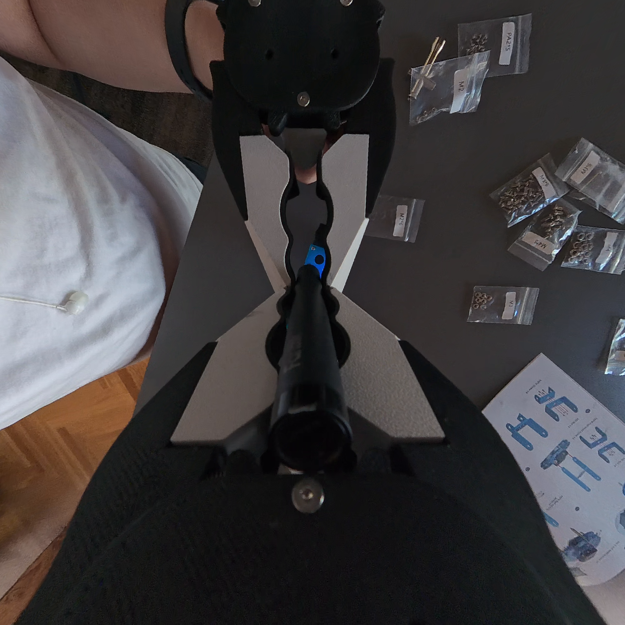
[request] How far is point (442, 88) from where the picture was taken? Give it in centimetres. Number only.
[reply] 23
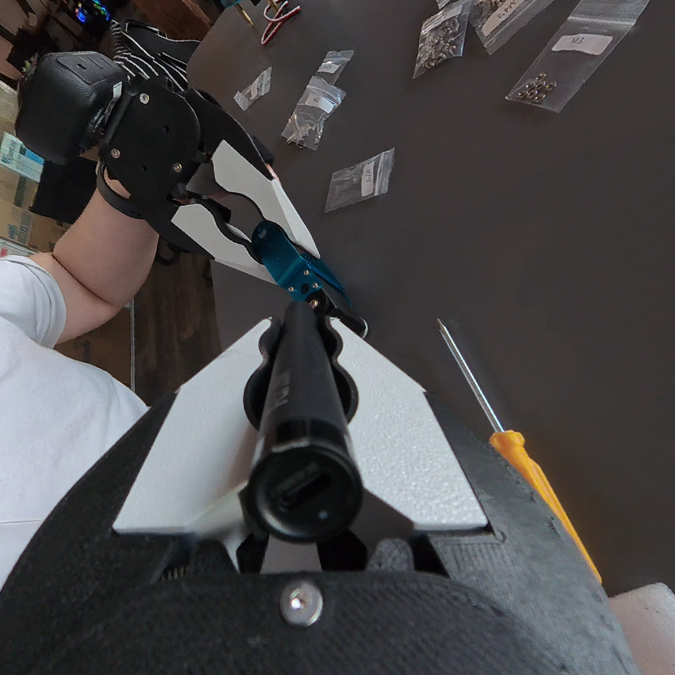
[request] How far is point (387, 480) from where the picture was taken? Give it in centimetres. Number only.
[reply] 7
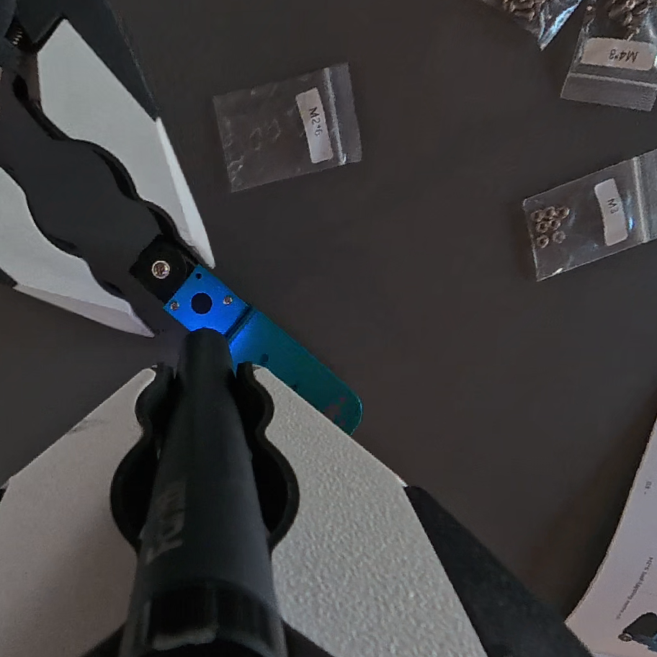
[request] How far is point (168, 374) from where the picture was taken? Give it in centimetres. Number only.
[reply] 12
